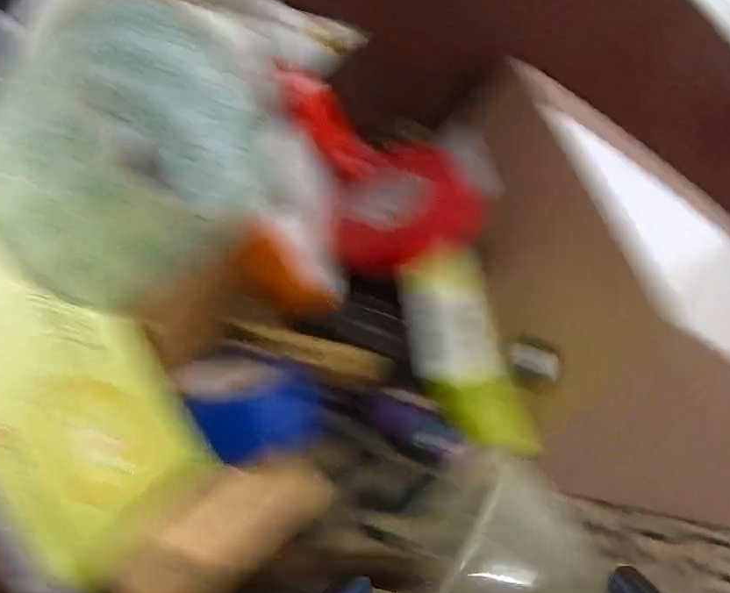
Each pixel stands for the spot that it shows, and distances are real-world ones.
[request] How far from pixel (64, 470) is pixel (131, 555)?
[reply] About 3.0cm.
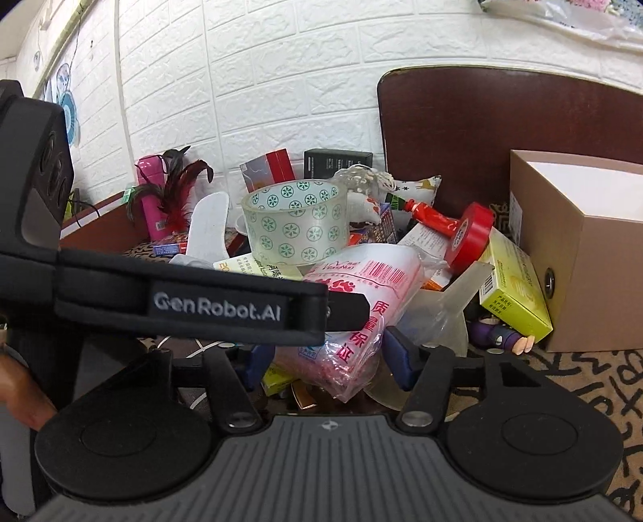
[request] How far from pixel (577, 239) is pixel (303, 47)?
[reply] About 47.3cm.
